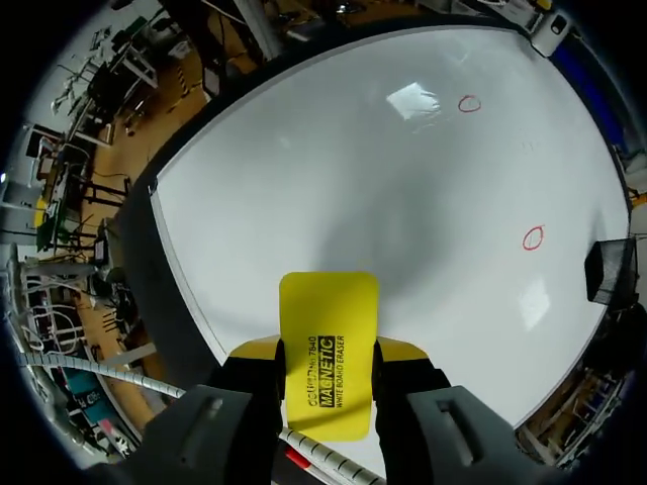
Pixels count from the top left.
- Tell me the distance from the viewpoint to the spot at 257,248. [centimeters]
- roughly 18.3 cm
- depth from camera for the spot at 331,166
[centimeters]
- roughly 17.7 cm
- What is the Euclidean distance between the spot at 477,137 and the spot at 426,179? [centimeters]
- roughly 8.6 cm
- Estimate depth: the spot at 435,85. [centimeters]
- roughly 16.4 cm
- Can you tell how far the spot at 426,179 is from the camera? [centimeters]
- roughly 16.5 cm
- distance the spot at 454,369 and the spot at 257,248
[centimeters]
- roughly 21.9 cm
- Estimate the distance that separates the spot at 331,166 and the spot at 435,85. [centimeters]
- roughly 16.1 cm
